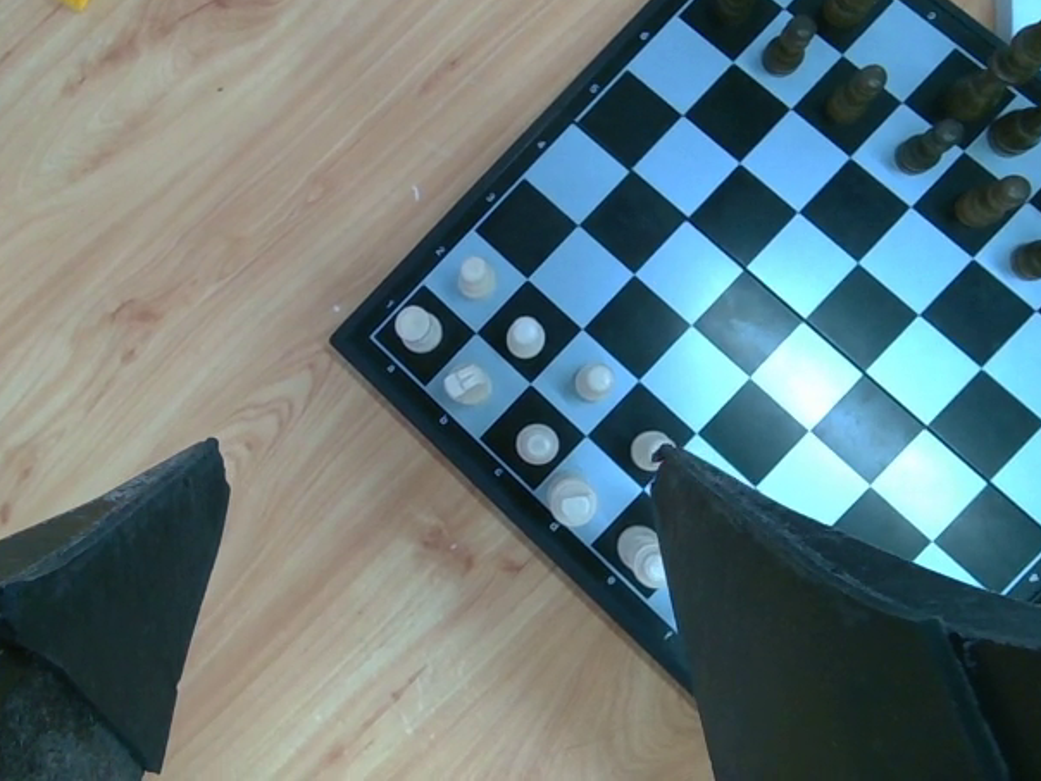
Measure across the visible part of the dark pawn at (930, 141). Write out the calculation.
True span ≈ 2.6 cm
Opposite edges: (902, 170), (952, 120)
Apparent span = sqrt((952 - 902)^2 + (170 - 120)^2) = 71 px
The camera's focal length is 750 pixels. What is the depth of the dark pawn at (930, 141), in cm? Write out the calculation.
Distance from the camera = focal length * true span / apparent span = 750 * 2.6 / 71 = 27.5 cm
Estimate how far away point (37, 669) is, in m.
0.08
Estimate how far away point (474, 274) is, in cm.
29.6
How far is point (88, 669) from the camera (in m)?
0.09
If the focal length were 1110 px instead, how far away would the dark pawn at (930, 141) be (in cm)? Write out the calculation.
Distance from the camera = focal length * true span / apparent span = 1110 * 2.6 / 71 = 40.6 cm
